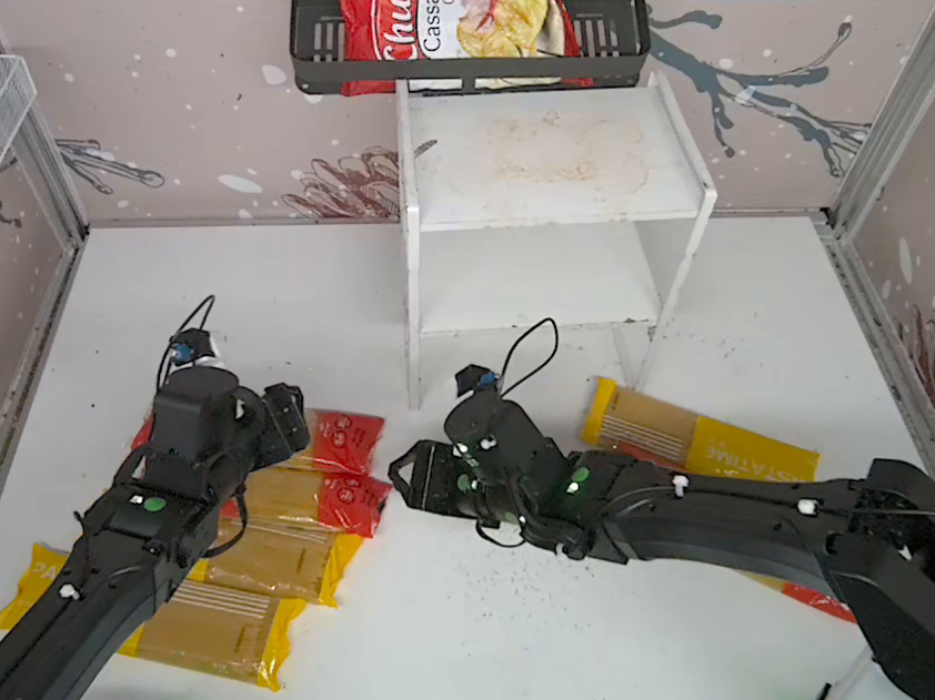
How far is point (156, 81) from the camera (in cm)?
109.5
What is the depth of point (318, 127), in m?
1.129
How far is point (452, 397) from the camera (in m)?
1.031
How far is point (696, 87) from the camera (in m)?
1.119
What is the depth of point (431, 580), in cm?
88.0
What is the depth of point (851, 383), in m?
1.057
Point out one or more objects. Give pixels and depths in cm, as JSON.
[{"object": "white two-tier shelf", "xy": [525, 214], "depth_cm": 77.8}]
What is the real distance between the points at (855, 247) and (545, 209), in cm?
73.8
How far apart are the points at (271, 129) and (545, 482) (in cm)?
66.7
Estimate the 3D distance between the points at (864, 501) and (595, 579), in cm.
44.0
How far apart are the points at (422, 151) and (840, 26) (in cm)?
60.9
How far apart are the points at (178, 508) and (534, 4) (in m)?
0.624
